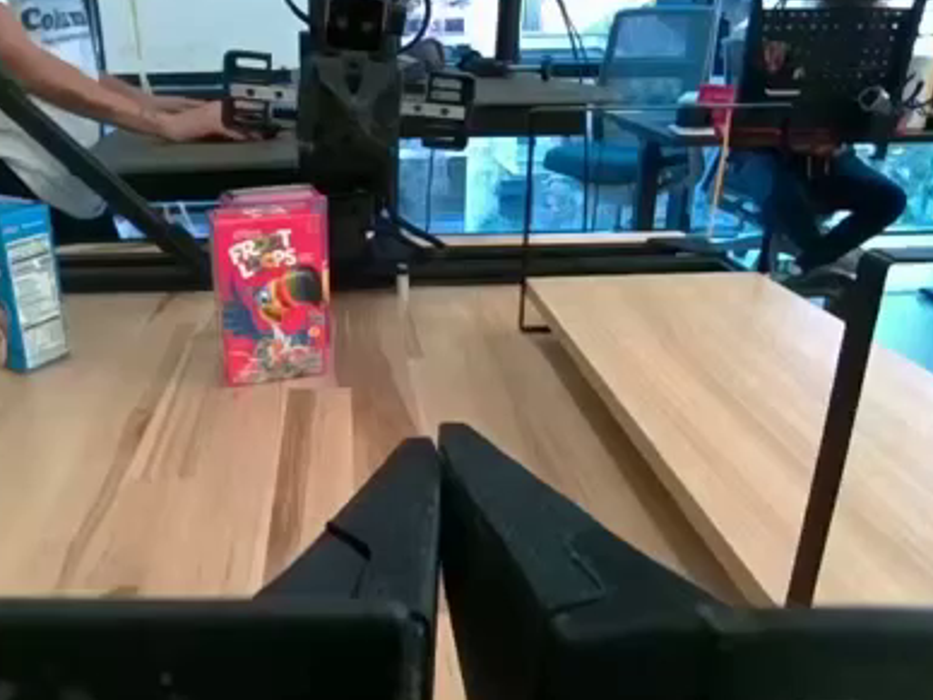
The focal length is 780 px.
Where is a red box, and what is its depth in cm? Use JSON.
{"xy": [265, 222], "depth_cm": 54.4}
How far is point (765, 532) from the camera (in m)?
0.337
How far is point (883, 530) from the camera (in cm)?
33.5
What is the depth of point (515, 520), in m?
0.074
